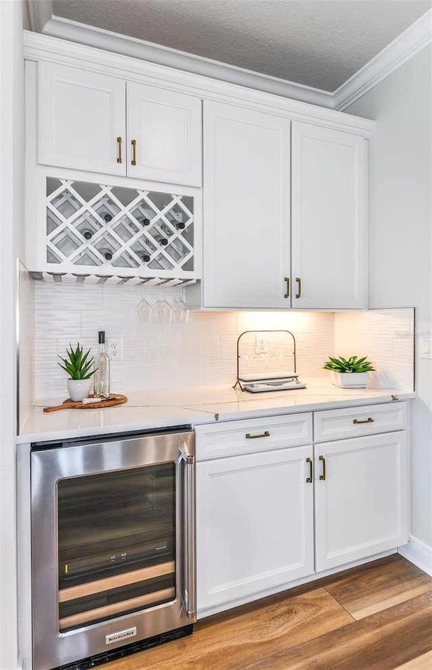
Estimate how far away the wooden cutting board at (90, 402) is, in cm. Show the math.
Edges: (44, 407), (127, 400)
Real span ≈ 38.0 cm
Span in the image = √((127 - 44)² + (407 - 400)²) = 83 px
Focal length ≈ 410 px
Distance = focal length · real span / span in the image = 410 · 38.0 / 83 = 187.7 cm
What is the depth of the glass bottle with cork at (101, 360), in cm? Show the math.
Edges: (101, 330), (101, 399)
Real span ≈ 34.3 cm
Span in the image = 399 - 330 = 69 px
Distance = focal length · real span / span in the image = 410 · 34.3 / 69 = 203.8 cm
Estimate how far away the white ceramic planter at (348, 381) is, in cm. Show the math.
Edges: (332, 380), (368, 380)
Real span ≈ 21.0 cm
Span in the image = 368 - 332 = 36 px
Distance = focal length · real span / span in the image = 410 · 21.0 / 36 = 239.2 cm
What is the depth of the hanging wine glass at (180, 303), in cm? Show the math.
Edges: (179, 285), (181, 323)
Real span ≈ 20.5 cm
Span in the image = √((181 - 179)² + (323 - 285)²) = 38 px
Distance = focal length · real span / span in the image = 410 · 20.5 / 38 = 221.2 cm
